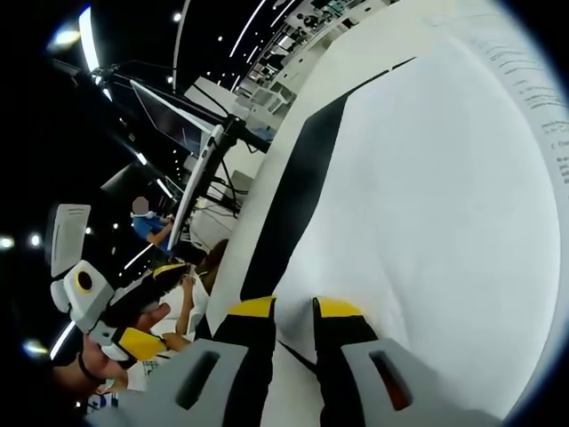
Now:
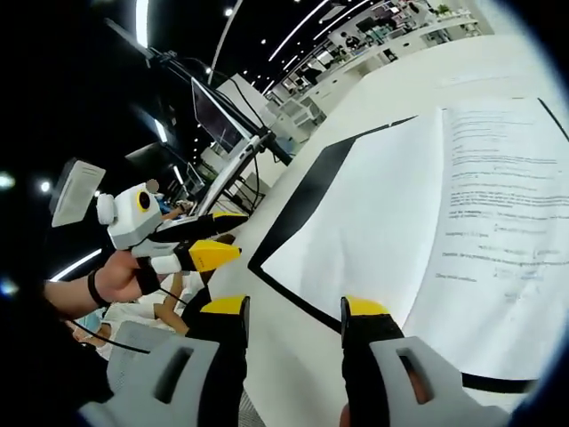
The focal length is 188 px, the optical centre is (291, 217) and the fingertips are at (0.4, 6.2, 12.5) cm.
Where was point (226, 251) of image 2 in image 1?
[153, 343]
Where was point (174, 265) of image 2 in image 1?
[118, 355]
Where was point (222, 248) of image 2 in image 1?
[149, 340]
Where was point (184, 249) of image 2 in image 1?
[116, 340]
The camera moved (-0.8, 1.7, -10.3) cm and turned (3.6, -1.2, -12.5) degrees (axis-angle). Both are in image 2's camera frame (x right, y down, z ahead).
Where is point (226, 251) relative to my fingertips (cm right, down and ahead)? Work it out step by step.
In image 1: (153, 343)
Lens distortion: too large to triangulate
Depth ≈ 15.6 cm
Right of the camera ≈ -5.7 cm
Down from the camera ≈ 3.0 cm
From the fingertips = (right, down, depth) − fingertips = (-5.7, 3.0, 15.6) − (0.4, 6.2, 12.5) = (-6.1, -3.2, 3.1) cm
If I closed now, would that point be between the fingertips? no
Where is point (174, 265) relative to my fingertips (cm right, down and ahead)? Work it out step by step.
In image 1: (118, 355)
Lens distortion: too large to triangulate
Depth ≈ 14.8 cm
Right of the camera ≈ -11.0 cm
Down from the camera ≈ 4.5 cm
From the fingertips = (right, down, depth) − fingertips = (-11.0, 4.5, 14.8) − (0.4, 6.2, 12.5) = (-11.4, -1.7, 2.3) cm
If I closed now, would that point be between the fingertips? no
